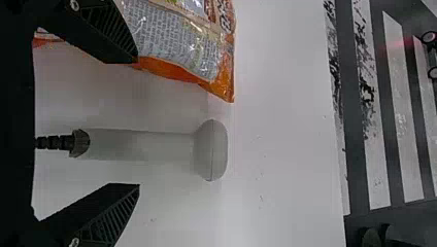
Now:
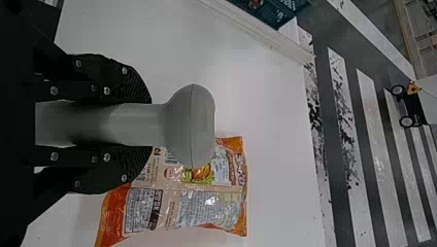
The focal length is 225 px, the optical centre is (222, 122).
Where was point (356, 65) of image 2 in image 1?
[382, 7]
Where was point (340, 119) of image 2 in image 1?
[360, 67]
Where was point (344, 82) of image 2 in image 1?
[367, 26]
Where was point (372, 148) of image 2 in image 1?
[394, 99]
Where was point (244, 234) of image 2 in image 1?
[230, 99]
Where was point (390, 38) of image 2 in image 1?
out of view
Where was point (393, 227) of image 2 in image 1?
[409, 180]
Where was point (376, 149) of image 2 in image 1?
[398, 101]
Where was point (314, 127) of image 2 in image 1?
[331, 72]
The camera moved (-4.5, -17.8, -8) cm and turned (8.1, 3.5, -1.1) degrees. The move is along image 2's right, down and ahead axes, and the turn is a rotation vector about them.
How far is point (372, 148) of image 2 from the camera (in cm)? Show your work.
Match in image 1: (394, 99)
Lens distortion: small
Corrected for the turn = (394, 99) rotated by (-8.1, -3.5, 1.1) degrees = (373, 134)
Shift in y = 134 - 148 = -14 px
Pixels from centre = 134 - 122 = 12 px
Depth = (focal length * move down - pixels from centre * move ahead) / shift = (225 * (-17.8) - 12 * (-8)) / (-14) = (-4005 - (-96)) / (-14) = -3909 / (-14) = 279.2 cm
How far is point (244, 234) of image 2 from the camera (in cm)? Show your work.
Match in image 1: (230, 99)
Lens distortion: small
Corrected for the turn = (230, 99) rotated by (-8.1, -3.5, 1.1) degrees = (216, 131)
Shift in y = 131 - 234 = -103 px
Pixels from centre = 131 - 122 = 9 px
Depth = (focal length * move down - pixels from centre * move ahead) / shift = (225 * (-17.8) - 9 * (-8)) / (-103) = (-4005 - (-72)) / (-103) = -3933 / (-103) = 38.2 cm
